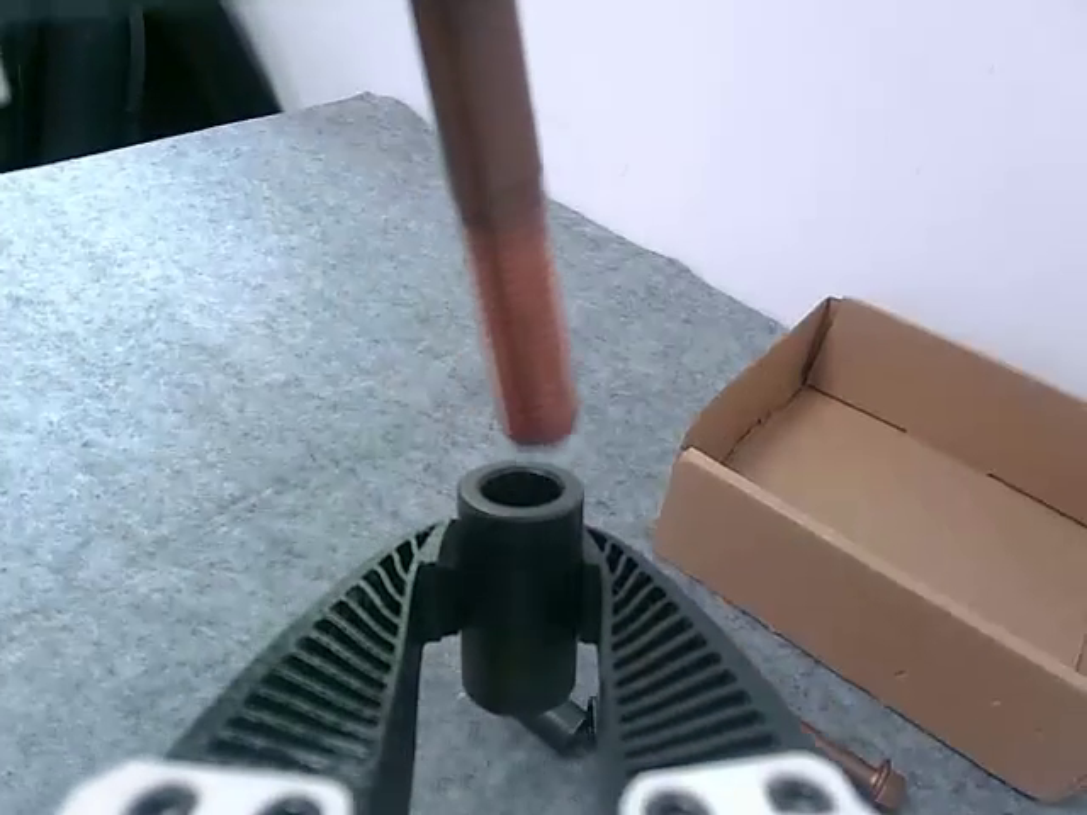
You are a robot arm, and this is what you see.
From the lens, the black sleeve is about 119 millimetres away.
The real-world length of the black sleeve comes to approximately 43 millimetres.
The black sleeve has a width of 23 millimetres.
